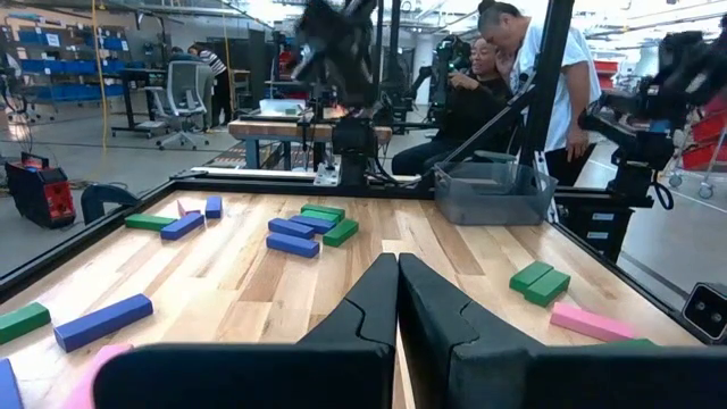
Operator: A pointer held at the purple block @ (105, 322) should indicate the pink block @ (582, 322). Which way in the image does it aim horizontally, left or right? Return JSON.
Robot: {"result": "right"}
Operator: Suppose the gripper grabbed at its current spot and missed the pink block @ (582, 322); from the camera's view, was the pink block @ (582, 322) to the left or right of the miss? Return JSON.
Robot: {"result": "right"}
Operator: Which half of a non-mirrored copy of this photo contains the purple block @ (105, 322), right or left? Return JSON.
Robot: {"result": "left"}
